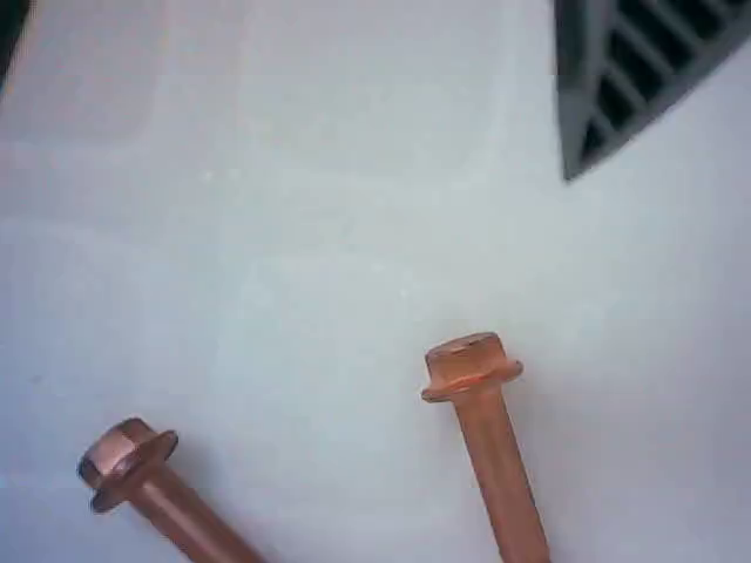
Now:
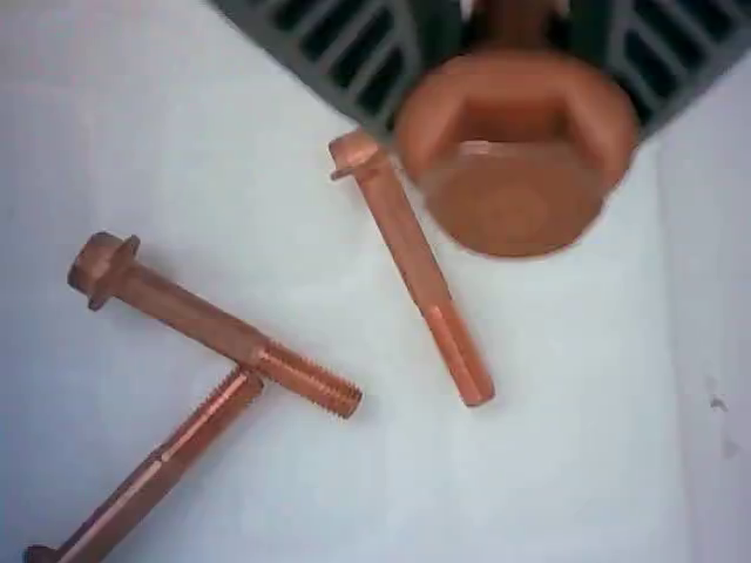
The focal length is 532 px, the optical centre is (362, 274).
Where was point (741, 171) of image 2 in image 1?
out of view
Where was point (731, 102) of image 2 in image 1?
out of view
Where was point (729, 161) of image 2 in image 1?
out of view
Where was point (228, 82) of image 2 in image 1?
out of view
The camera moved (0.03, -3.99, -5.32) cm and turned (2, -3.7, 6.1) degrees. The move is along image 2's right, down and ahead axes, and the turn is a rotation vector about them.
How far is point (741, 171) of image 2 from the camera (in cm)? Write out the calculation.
In image 1: out of view, so can't triangulate
Depth by eye ≈ 27.4 cm
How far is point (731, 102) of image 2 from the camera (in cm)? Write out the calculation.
In image 1: out of view, so can't triangulate
Depth by eye ≈ 27.2 cm
